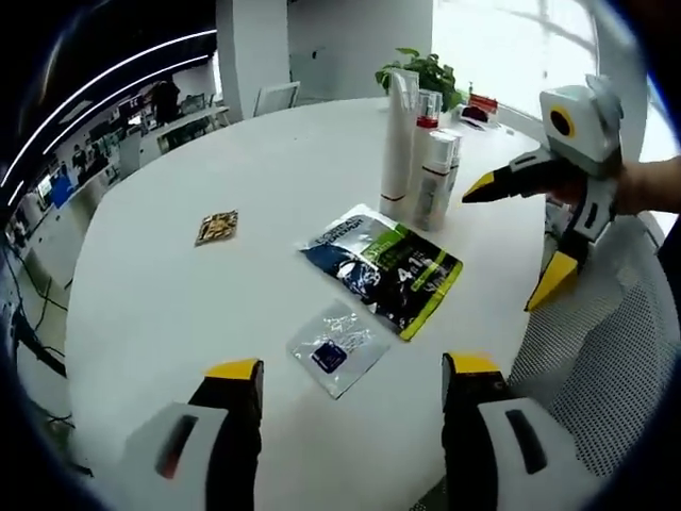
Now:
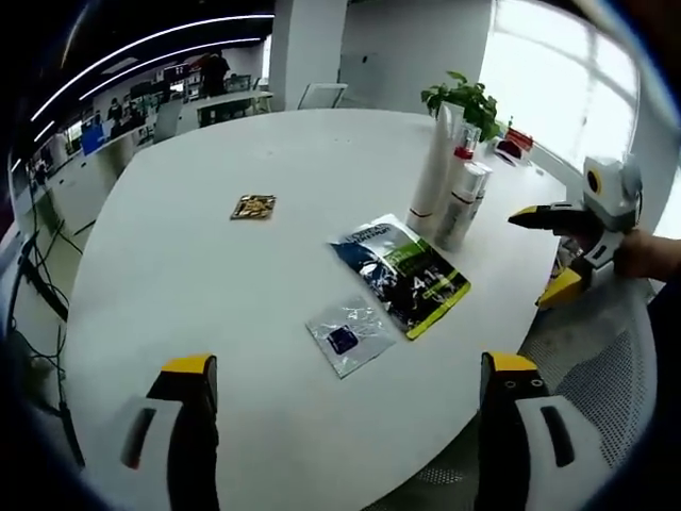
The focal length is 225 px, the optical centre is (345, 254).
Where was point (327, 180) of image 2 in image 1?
[288, 182]
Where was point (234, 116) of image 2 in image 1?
[194, 137]
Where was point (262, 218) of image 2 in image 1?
[226, 238]
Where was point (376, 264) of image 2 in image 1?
[353, 263]
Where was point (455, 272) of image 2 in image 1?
[443, 253]
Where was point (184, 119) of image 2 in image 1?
[146, 151]
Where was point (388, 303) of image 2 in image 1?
[374, 305]
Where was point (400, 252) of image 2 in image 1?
[378, 244]
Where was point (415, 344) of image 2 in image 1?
[411, 344]
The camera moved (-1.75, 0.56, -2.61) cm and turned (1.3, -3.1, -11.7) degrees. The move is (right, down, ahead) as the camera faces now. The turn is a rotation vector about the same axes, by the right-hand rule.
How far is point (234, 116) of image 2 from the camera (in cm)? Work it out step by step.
Match in image 1: (194, 137)
Lens distortion: too large to triangulate
Depth by eye: about 262.1 cm
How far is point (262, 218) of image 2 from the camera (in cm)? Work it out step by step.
Match in image 1: (226, 238)
Lens distortion: too large to triangulate
Depth by eye: about 30.6 cm
